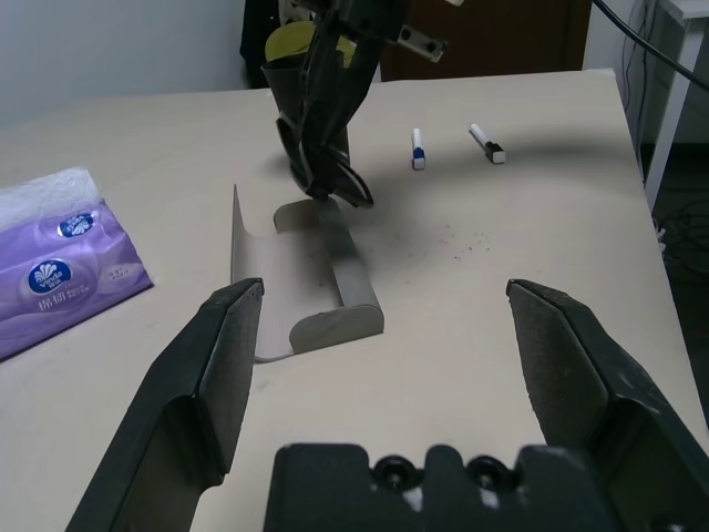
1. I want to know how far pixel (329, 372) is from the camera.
24.6 cm
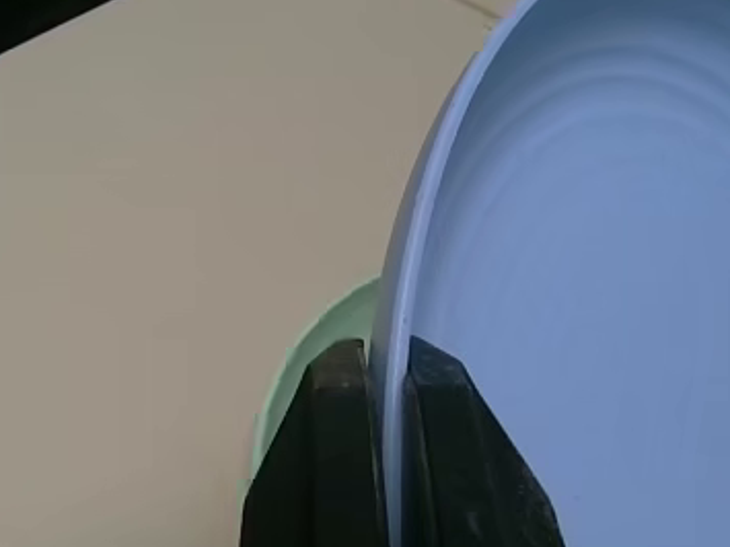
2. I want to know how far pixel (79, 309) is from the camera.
27.1 cm
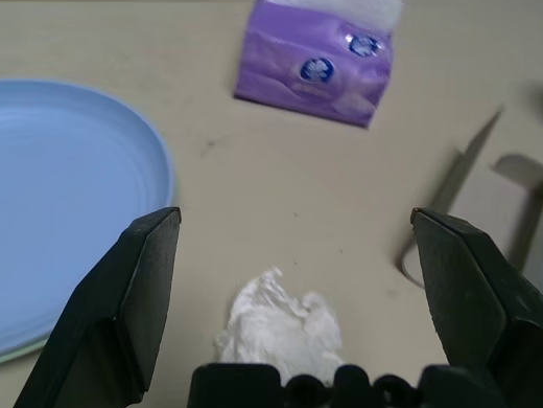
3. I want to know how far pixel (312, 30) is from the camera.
31.2 cm
